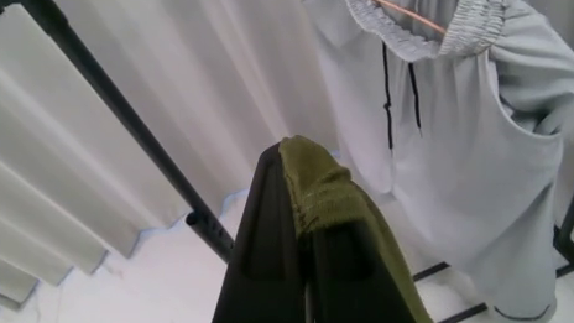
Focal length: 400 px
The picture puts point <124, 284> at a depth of 1.47 m.
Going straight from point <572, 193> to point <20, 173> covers 1.61 m.
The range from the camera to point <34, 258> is 1.43 m.
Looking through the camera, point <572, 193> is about 1.19 m away.
